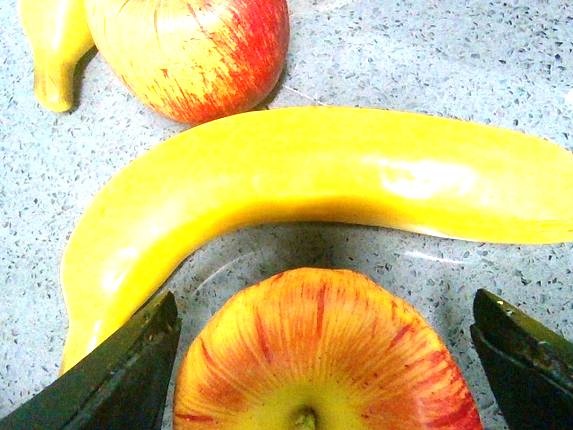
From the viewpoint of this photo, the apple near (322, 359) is 7.0 cm away.
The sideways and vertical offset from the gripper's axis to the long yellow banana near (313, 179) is 0.2 cm to the left and 2.2 cm up.
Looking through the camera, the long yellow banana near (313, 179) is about 11.1 cm away.
